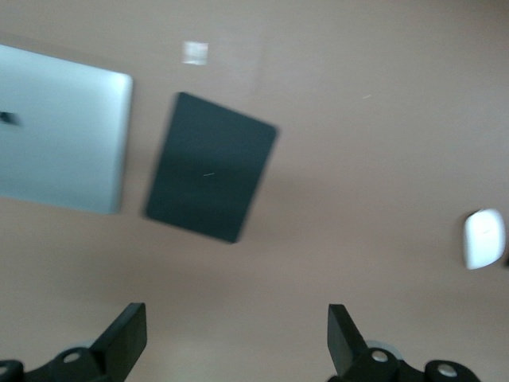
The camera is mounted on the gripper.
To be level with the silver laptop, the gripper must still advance 282 millimetres.
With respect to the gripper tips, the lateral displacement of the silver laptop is 262 millimetres to the left.
